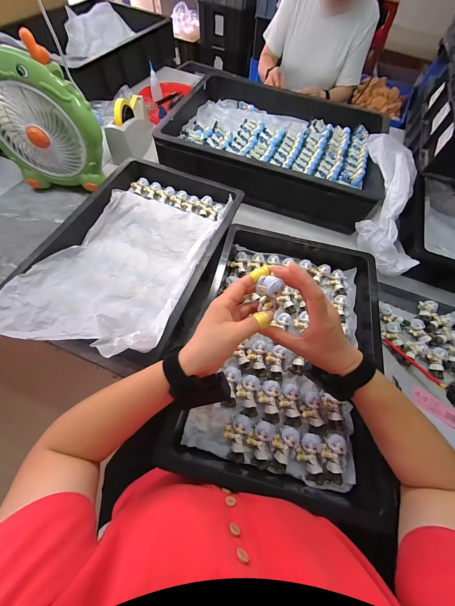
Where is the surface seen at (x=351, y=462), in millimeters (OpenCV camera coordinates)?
(186, 239, 335)

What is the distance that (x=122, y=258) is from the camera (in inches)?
19.05

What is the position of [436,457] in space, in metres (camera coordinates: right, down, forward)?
(0.237, 0.176, 0.253)

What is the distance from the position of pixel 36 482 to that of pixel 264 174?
668 mm

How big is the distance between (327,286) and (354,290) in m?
0.053

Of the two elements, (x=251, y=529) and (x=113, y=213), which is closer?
(x=251, y=529)

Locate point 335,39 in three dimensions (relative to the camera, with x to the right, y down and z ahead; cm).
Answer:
(38.6, -94.0, 79.7)

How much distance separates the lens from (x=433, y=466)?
25.1 centimetres

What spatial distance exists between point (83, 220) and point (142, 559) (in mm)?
536

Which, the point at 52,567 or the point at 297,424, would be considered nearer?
the point at 52,567

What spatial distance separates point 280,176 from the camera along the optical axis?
0.548 m

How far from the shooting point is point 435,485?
250 millimetres

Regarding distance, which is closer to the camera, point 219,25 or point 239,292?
point 239,292

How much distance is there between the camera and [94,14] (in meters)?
0.891

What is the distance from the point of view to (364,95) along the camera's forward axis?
59.19 inches

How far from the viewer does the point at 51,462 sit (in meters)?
0.247

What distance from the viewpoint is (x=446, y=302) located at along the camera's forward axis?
1.659 ft

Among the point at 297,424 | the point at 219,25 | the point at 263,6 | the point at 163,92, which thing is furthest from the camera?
the point at 219,25

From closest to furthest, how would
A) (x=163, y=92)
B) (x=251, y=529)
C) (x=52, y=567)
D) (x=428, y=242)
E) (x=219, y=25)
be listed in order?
(x=52, y=567) < (x=251, y=529) < (x=428, y=242) < (x=163, y=92) < (x=219, y=25)

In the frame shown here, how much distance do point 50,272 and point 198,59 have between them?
7.867ft

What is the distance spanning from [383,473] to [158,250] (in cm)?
53.2

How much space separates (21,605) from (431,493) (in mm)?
390

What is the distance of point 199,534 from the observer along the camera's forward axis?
0.686 feet
